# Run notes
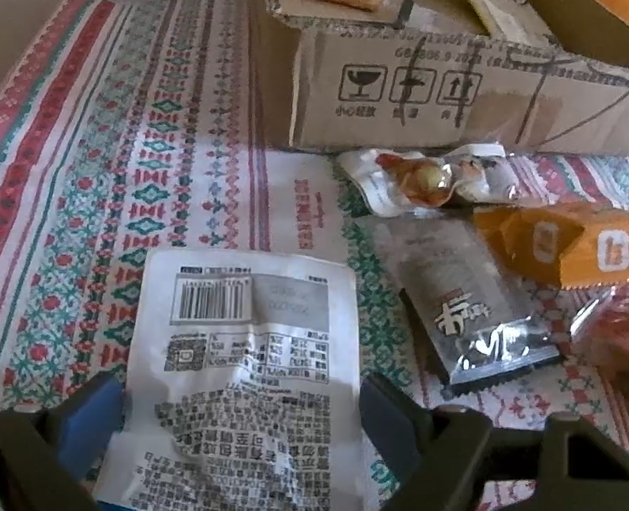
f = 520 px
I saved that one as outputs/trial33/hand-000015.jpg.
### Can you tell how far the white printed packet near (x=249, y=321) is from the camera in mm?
~167 mm.

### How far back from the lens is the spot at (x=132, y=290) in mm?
~189 mm.

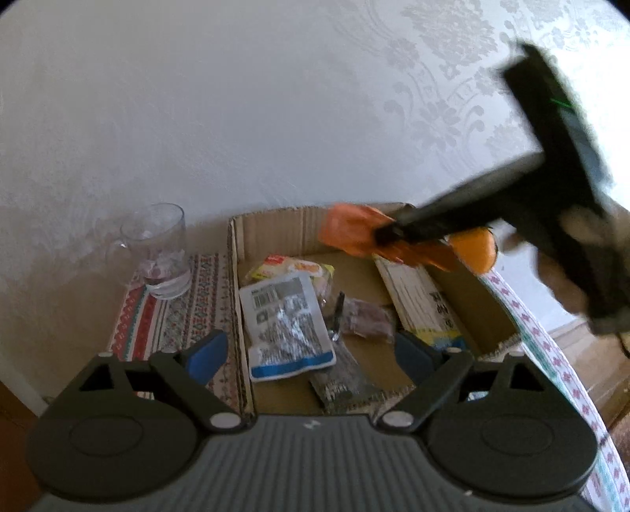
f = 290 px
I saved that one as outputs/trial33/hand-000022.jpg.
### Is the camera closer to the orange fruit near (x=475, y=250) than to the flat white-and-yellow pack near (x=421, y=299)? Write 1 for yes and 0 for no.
0

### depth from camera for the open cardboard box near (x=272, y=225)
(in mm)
~361 mm.

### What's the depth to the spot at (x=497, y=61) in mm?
~286 mm.

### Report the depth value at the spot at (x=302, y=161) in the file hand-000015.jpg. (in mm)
~250 mm.

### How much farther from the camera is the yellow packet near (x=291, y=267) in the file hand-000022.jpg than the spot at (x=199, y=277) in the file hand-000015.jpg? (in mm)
157 mm.

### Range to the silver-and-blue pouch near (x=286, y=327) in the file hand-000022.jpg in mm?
~266 mm.

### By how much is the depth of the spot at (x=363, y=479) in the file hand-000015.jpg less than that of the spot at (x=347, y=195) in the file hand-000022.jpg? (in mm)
242 mm.

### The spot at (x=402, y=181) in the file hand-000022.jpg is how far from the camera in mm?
~387 mm.

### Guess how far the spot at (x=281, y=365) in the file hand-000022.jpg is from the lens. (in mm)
~239 mm.

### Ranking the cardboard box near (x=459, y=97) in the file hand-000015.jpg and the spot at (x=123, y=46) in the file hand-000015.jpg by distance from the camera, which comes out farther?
The spot at (x=123, y=46) in the file hand-000015.jpg.

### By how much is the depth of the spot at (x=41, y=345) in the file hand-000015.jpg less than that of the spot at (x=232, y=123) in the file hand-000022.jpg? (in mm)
131 mm.

